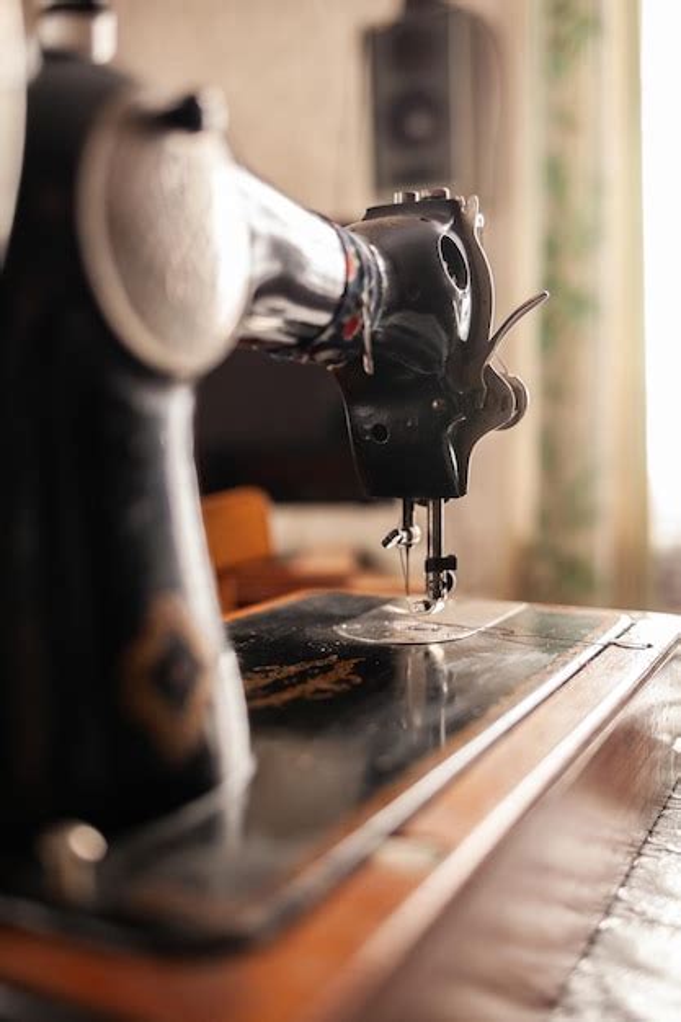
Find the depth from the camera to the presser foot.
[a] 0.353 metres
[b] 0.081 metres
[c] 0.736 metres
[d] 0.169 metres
c
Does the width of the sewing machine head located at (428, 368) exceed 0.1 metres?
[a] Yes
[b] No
b
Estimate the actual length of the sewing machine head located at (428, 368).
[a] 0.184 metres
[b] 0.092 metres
a
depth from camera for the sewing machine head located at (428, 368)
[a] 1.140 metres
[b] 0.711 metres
b
